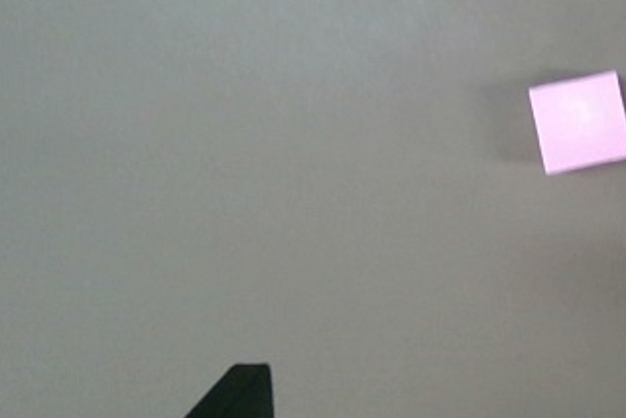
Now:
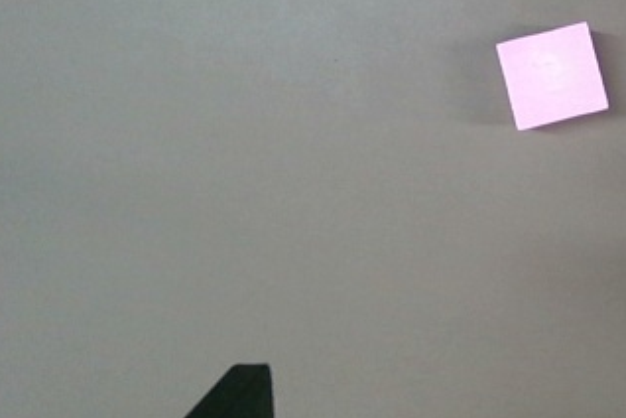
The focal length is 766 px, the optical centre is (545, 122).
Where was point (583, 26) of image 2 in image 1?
[612, 76]
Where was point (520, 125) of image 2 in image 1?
[549, 167]
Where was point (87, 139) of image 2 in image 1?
[126, 159]
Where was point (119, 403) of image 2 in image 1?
[145, 415]
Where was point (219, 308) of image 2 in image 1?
[247, 328]
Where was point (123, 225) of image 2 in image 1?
[157, 244]
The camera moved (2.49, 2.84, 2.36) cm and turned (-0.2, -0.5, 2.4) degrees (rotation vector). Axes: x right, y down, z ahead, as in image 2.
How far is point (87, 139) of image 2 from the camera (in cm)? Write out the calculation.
Match in image 1: (126, 159)
Lens distortion: small
Corrected for the turn = (126, 159) rotated by (0.2, 0.5, -2.4) degrees = (137, 173)
Disparity in x = 137 − 87 = 50 px
Pixels from centre = 137 − 545 = -408 px
Depth = (focal length × move right − pixels from centre × move ahead) / disparity = (766 × 2.49 − (-408) × 2.36) / 50 = (1907.34 − (-962.88)) / 50 = 2870.22 / 50 = 57.4 cm
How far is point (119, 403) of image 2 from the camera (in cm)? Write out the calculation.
Match in image 1: (145, 415)
Lens distortion: small
Corrected for the turn = (145, 415) rotated by (0.2, 0.5, -2.4) degrees = (166, 427)
Disparity in x = 166 − 119 = 47 px
Pixels from centre = 166 − 545 = -379 px
Depth = (focal length × move right − pixels from centre × move ahead) / disparity = (766 × 2.49 − (-379) × 2.36) / 47 = (1907.34 − (-894.44)) / 47 = 2801.78 / 47 = 59.6 cm
